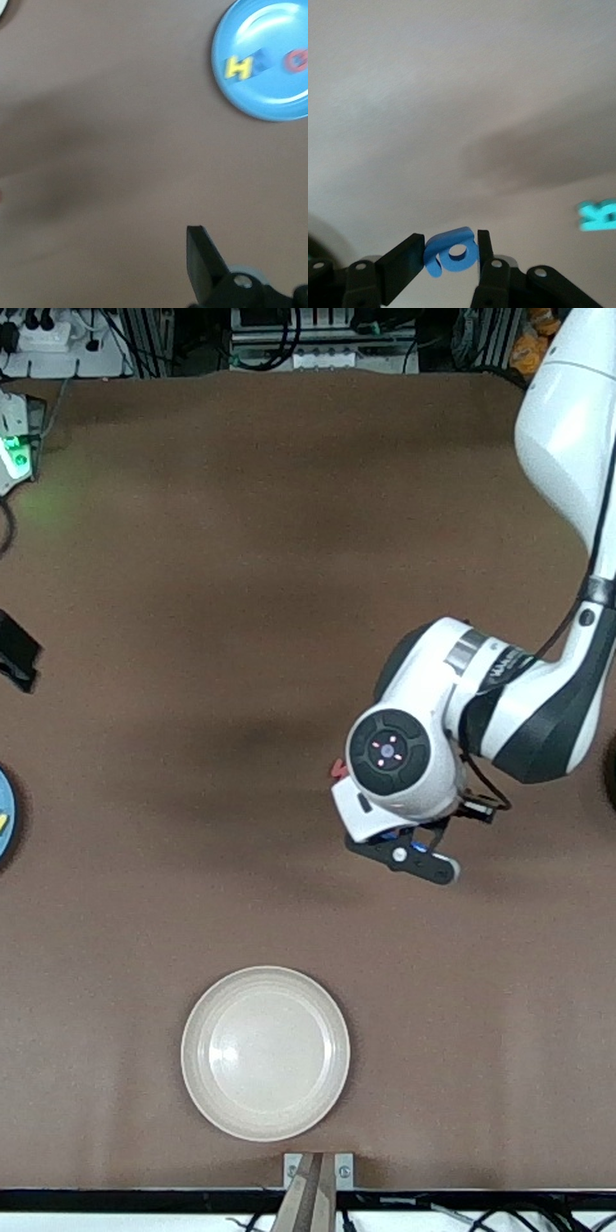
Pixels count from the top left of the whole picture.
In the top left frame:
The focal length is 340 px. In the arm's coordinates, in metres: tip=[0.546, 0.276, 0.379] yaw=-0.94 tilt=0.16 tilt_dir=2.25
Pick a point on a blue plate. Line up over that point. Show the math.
Blue plate: at (292, 94)
Spot straight below the gripper: (139, 116)
Offset right in the image ≈ 0.226 m
Offset up in the image ≈ 0.035 m
Image right, in the arm's axes = (cos(yaw), sin(yaw)) = (cos(-0.94), sin(-0.94)) = (0.590, -0.808)
Image up, in the arm's axes = (-sin(yaw), cos(yaw)) = (0.808, 0.590)
Move = offset right × image right + offset up × image up = 0.226 × (0.590, -0.808) + 0.035 × (0.808, 0.590) = (0.162, -0.162) m
Goal = tip + move = (0.546, 0.276) + (0.162, -0.162) = (0.708, 0.114) m
Length of the move = √(0.162² + (-0.162)²) = 0.229 m
Lined up already (within 0.02 m)? 0.229 ≥ 0.02, so no
